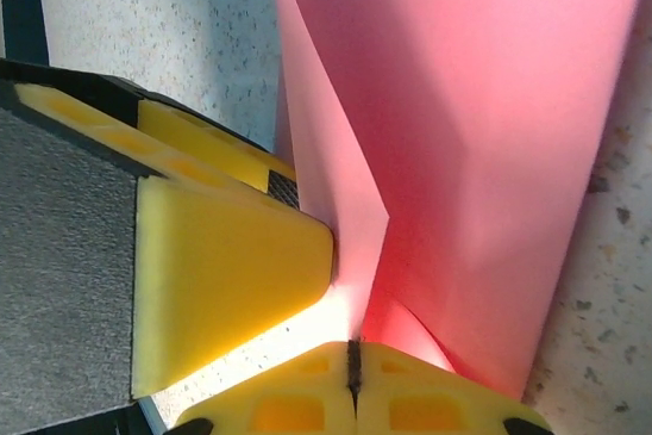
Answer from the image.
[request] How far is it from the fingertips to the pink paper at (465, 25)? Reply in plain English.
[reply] My estimate: 6.8 centimeters.
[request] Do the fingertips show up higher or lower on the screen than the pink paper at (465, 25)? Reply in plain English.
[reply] The fingertips are lower in the picture.
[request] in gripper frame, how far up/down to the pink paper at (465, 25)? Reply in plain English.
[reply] You'd move 6.2 centimeters up.
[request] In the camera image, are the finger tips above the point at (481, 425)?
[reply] Yes.
